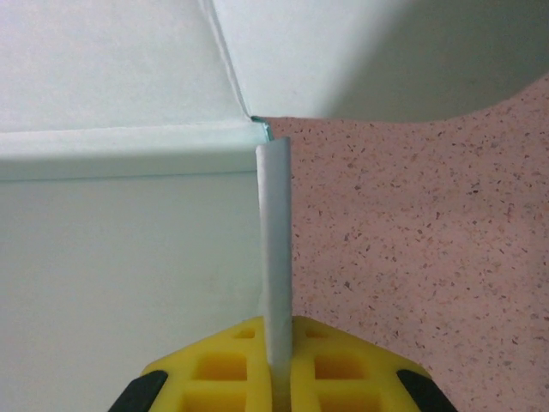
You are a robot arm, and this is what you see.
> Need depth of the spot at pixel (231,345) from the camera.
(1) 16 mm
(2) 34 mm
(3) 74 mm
3
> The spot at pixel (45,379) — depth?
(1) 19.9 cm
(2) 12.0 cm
2
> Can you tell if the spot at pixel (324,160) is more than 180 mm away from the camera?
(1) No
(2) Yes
2
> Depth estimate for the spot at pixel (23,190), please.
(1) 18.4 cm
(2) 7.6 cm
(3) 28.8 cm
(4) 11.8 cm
4
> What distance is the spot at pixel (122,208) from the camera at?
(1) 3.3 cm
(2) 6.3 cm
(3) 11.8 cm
3
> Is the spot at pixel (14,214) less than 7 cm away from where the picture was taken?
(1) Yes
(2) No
2
